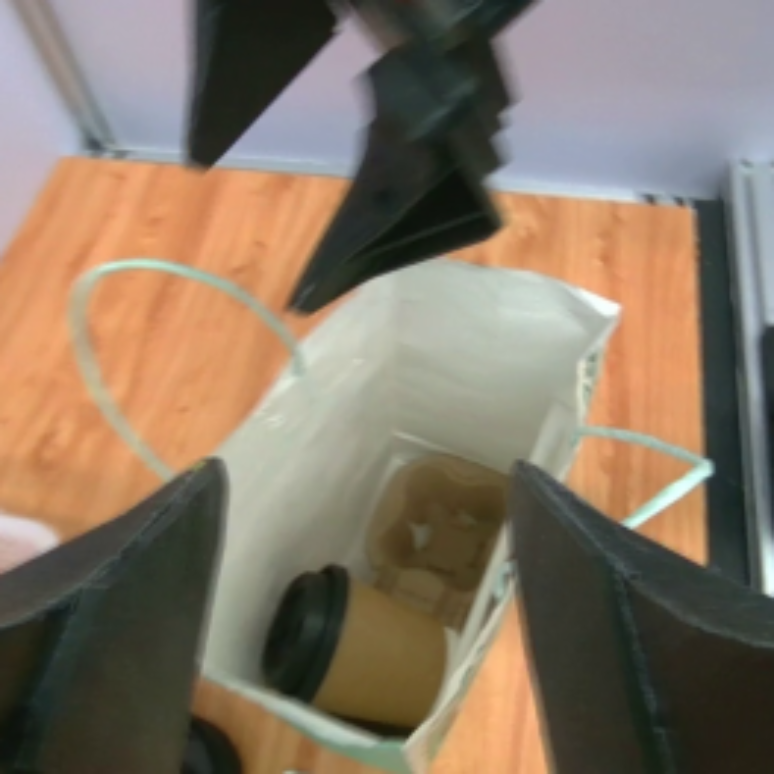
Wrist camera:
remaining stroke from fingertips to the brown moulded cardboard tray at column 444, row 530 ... 16 centimetres
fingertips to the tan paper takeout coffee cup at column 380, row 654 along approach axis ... 6 centimetres
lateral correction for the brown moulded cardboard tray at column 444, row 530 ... Right
